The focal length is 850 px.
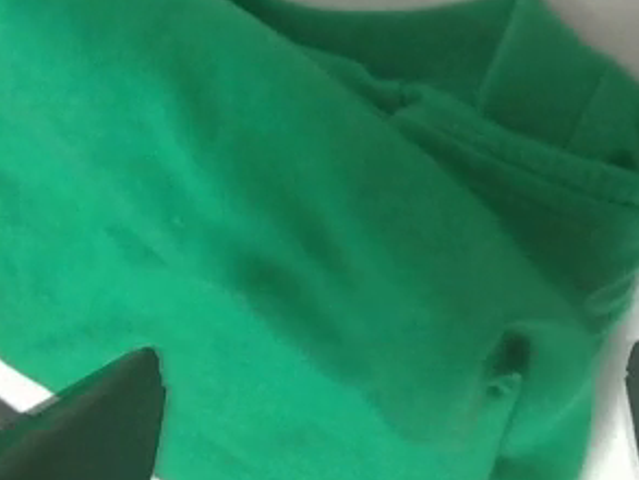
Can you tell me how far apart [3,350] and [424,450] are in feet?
0.619

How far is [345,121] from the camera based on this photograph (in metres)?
0.155

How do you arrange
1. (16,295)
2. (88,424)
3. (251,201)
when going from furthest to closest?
1. (16,295)
2. (251,201)
3. (88,424)

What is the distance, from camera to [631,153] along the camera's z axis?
0.147m

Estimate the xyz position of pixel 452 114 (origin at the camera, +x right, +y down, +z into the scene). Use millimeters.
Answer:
(25, -24, 155)

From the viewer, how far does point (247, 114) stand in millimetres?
159

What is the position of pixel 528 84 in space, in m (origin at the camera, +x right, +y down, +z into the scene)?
(0.039, -0.029, 0.155)

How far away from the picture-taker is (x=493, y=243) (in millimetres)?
152

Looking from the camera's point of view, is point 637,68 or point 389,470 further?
point 389,470

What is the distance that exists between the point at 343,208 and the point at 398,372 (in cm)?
3.3

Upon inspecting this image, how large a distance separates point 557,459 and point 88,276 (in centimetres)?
15.3

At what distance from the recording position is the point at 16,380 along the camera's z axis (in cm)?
49.5

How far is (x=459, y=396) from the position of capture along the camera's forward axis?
0.509 ft

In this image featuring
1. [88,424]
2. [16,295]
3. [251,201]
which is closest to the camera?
[88,424]

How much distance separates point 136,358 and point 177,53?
6.0cm

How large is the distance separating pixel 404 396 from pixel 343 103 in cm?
5.6

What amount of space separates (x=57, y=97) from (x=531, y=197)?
0.321ft

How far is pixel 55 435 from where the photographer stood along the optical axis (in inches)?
4.17

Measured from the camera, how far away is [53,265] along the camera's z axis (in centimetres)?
27.5

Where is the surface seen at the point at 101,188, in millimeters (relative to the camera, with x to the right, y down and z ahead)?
(-46, -11, 185)

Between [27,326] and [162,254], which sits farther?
[27,326]

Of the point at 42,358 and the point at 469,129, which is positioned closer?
the point at 469,129

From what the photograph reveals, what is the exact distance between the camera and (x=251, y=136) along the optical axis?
158mm
